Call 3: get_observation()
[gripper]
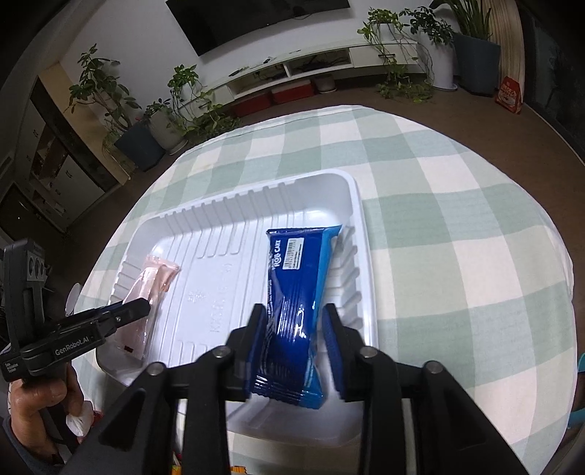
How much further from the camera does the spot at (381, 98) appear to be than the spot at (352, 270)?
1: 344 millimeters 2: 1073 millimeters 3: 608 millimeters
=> 2
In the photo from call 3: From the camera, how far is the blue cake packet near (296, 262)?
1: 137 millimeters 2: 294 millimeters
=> 1
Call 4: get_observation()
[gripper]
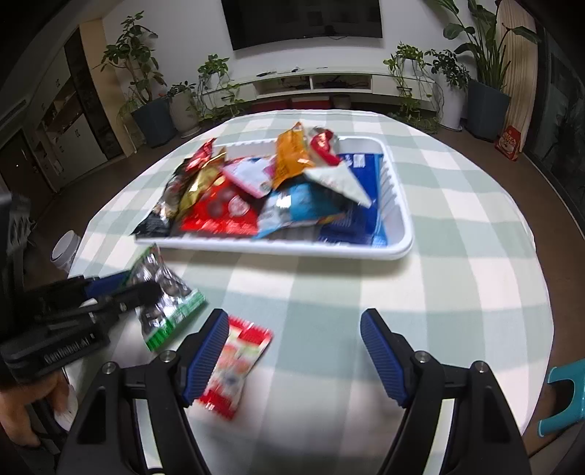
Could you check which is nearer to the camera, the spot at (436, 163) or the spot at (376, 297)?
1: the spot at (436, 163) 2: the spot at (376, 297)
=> 2
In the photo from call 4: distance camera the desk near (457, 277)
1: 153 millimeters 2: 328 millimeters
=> 1
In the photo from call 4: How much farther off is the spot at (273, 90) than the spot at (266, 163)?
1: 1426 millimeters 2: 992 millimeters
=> 1
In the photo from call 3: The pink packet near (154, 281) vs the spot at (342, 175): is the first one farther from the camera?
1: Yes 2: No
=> 1
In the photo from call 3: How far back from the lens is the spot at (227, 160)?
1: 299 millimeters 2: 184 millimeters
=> 1
